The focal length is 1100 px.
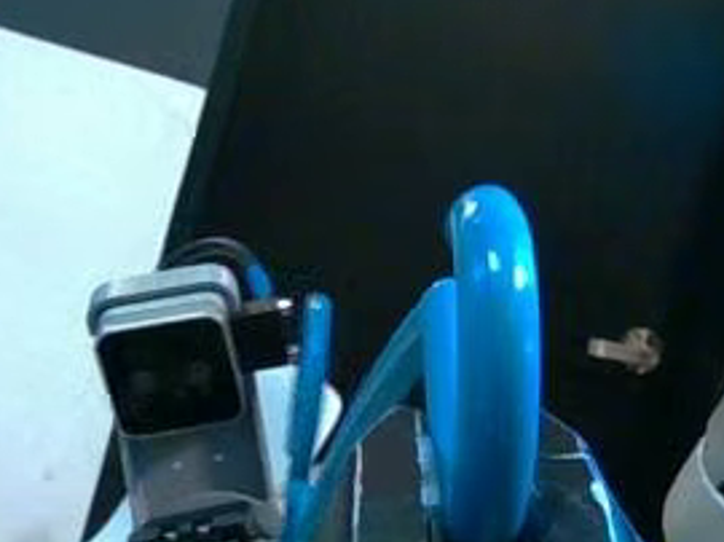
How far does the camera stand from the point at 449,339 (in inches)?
3.83

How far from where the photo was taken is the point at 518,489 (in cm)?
8.3

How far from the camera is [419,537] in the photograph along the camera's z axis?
80 mm

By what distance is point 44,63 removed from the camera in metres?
1.156

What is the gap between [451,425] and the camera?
8.9 cm

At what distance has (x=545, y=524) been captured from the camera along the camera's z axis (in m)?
0.082

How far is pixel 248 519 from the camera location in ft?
1.015

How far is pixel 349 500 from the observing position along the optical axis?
8.5 cm

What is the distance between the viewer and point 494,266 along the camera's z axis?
8.2 centimetres
